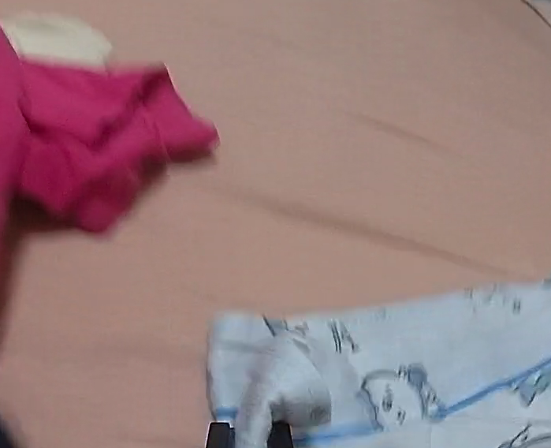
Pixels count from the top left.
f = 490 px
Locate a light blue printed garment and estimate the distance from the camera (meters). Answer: (492, 420), 0.161 metres
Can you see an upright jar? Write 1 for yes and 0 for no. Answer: 0
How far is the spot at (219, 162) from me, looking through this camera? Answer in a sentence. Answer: Its depth is about 0.235 metres.
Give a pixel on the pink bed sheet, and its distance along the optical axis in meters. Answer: (295, 103), 0.293 metres
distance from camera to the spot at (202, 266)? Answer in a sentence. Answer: Its depth is about 0.189 metres.
